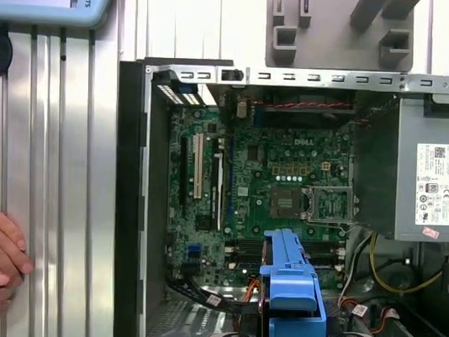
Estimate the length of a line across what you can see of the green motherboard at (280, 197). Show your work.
True size ≈ 24.6 cm
Edge pixels: (169, 196), (353, 199)
Size in pixels = √((353 − 169)² + (199 − 196)²) = 184 px
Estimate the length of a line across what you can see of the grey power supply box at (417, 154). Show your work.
True size ≈ 13.5 cm
Edge pixels: (415, 240), (419, 98)
Size in pixels = √((419 − 415)² + (240 − 98)²) = 142 px
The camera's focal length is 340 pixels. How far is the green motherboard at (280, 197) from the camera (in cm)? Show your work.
Distance from the camera = focal length × true size / size in pixels = 340 × 24.6 / 184 = 45.5 cm
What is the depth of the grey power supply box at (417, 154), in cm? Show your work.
Distance from the camera = focal length × true size / size in pixels = 340 × 13.5 / 142 = 32.3 cm
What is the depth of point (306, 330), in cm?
12.5
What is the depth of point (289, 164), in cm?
45.4
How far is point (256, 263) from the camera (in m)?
0.446
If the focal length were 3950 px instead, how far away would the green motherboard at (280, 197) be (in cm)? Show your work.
Distance from the camera = focal length × true size / size in pixels = 3950 × 24.6 / 184 = 528.1 cm
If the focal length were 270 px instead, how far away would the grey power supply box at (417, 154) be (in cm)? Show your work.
Distance from the camera = focal length × true size / size in pixels = 270 × 13.5 / 142 = 25.7 cm
